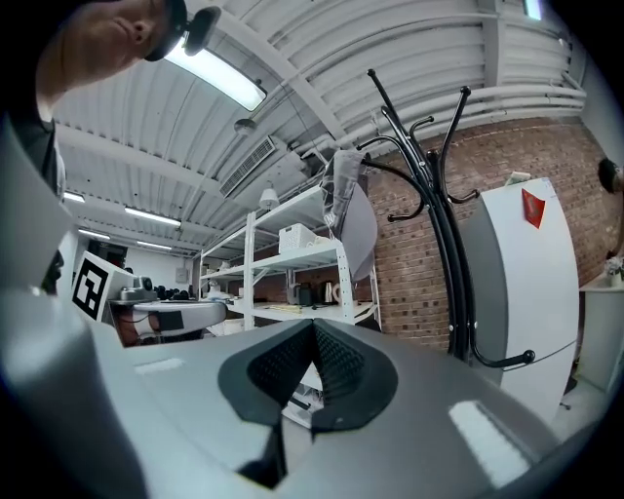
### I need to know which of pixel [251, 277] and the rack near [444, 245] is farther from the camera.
Pixel [251, 277]

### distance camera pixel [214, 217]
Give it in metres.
3.12m

